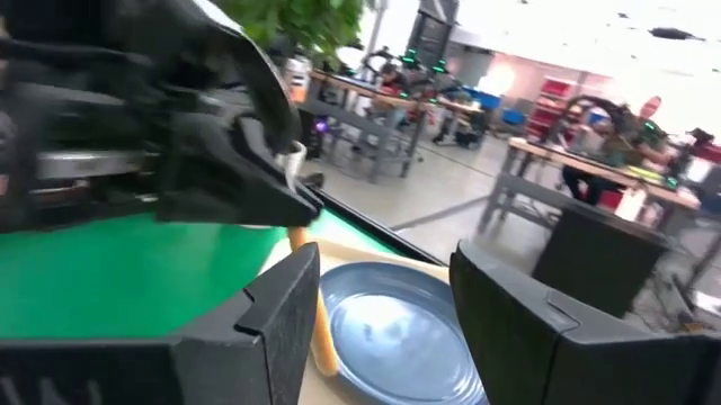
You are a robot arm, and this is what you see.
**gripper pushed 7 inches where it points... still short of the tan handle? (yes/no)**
No

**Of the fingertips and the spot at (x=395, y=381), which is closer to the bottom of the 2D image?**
The spot at (x=395, y=381)

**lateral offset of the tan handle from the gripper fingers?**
Left 1.8 inches

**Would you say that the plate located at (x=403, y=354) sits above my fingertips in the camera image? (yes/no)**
No

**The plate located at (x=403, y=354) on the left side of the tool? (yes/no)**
No

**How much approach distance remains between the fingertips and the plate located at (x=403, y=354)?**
Approximately 9.0 inches

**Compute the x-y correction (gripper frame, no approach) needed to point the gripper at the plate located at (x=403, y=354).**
Right 1.5 inches; down 9.9 inches

